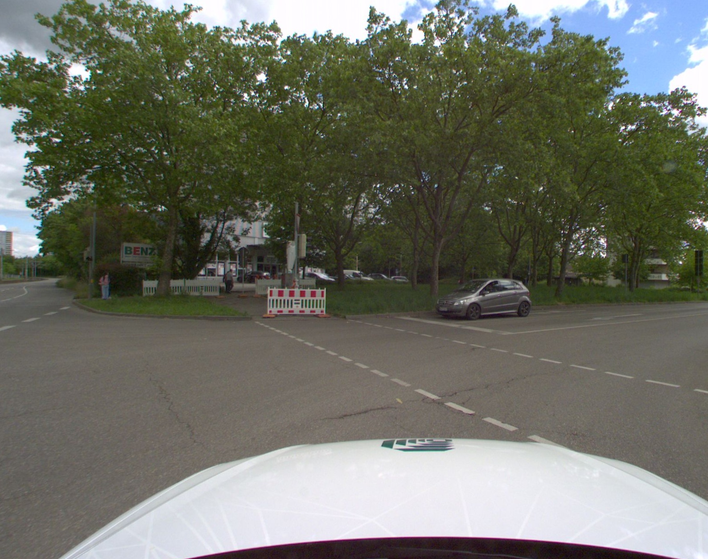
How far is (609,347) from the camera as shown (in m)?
9.02

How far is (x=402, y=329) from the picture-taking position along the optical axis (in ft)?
41.7

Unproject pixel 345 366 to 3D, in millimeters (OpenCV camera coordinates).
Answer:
(-84, 1456, 7466)

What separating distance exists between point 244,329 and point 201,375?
241 inches

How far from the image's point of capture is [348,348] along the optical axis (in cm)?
934

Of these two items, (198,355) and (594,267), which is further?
(594,267)

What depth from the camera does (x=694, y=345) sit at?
30.2ft

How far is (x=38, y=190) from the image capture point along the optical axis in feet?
74.0

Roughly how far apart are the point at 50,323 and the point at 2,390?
1021 centimetres

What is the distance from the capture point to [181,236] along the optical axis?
32211 millimetres

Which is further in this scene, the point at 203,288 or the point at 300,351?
the point at 203,288

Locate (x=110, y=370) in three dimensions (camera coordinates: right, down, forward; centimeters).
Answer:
(-382, 143, 758)

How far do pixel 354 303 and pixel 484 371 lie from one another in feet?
37.3

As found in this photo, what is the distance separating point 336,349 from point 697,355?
7.45 metres

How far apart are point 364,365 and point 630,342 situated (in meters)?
6.87

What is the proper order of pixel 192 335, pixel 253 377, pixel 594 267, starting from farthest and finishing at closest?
pixel 594 267
pixel 192 335
pixel 253 377

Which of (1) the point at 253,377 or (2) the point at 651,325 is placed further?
(2) the point at 651,325

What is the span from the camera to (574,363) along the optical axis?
7.42m

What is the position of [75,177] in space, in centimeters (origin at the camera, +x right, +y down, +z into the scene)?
(-1388, -516, 2408)

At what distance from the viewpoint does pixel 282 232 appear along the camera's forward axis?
38470 millimetres

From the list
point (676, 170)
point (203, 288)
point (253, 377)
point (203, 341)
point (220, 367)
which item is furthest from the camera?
point (203, 288)

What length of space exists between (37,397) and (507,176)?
14.3 metres

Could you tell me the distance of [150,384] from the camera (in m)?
6.53
